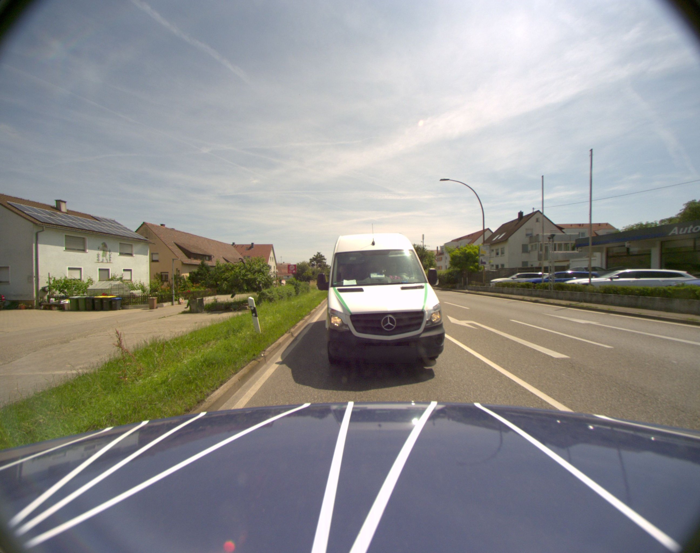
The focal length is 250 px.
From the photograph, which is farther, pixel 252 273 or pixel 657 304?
pixel 252 273

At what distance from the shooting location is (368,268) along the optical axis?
5824 mm

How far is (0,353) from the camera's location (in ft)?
27.2

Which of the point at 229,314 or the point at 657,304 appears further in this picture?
the point at 229,314

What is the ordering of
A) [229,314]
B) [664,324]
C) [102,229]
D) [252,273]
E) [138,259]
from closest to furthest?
[664,324]
[229,314]
[252,273]
[102,229]
[138,259]

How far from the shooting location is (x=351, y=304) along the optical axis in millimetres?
3963

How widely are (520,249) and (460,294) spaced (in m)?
28.6

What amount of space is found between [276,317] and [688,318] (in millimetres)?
13309

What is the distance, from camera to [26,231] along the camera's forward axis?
18902 millimetres

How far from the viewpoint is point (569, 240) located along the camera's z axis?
3741 centimetres

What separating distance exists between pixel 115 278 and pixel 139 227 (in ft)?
47.5

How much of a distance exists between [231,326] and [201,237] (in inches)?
1859

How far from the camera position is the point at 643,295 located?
9096 mm

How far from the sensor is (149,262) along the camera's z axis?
97.1 ft

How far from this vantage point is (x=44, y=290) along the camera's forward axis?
19.5 meters

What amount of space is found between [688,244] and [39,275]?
47.5 metres

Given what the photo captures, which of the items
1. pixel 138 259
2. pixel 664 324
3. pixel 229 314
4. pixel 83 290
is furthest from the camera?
pixel 138 259

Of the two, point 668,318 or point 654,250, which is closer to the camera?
point 668,318

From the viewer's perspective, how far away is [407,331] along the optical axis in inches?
142

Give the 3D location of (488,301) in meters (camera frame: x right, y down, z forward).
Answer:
(8.19, 1.30, 14.65)

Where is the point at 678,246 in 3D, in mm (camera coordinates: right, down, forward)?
(23081, -2316, 17341)

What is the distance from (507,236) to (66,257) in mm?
54922

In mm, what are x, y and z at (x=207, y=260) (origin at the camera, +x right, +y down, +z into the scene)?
(-24363, -3089, 41679)
